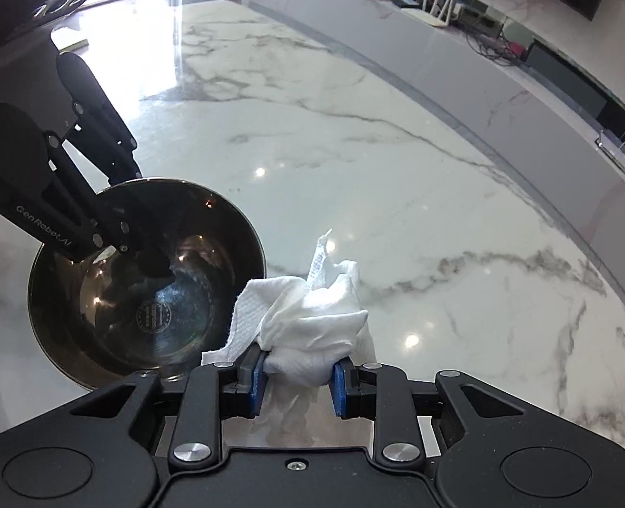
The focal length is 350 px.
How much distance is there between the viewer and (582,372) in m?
0.264

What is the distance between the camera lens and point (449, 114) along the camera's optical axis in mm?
1354

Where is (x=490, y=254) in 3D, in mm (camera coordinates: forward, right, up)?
(325, 178, 1)

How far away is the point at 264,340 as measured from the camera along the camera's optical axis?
0.377 ft

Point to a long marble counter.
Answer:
(439, 67)

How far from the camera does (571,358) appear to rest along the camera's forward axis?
0.887 feet

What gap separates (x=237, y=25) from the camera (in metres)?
0.559

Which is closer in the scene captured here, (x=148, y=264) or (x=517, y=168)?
(x=148, y=264)

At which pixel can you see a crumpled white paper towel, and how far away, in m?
(313, 320), 0.116 m

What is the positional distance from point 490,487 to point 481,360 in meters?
0.240

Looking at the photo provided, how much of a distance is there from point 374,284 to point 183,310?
0.146 metres

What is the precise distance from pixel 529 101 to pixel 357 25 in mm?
893

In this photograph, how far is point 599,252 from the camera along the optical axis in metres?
1.025

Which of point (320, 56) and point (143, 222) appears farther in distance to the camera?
point (320, 56)

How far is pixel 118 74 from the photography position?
40.2 cm

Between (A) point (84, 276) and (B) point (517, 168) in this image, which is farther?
(B) point (517, 168)

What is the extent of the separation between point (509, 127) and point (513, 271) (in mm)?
1127

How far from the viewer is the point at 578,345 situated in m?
0.281

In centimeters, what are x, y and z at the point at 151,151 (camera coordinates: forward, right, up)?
(31.8, -15.8, 10.3)
